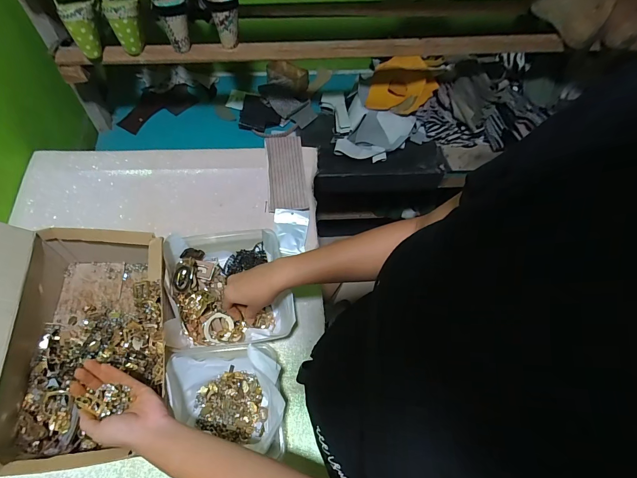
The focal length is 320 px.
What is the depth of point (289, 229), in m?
0.624
